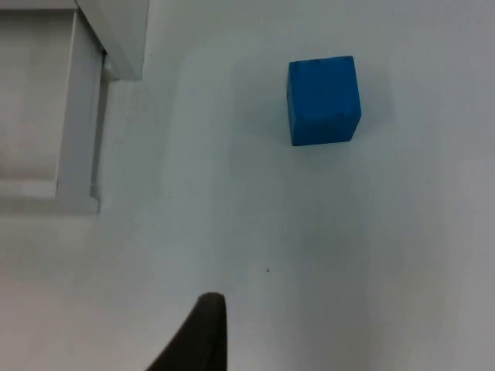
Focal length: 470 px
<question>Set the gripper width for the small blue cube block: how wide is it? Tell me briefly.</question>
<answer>Best guess: 5.2 cm.</answer>
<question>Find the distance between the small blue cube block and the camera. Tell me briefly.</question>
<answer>Around 35.1 cm.</answer>
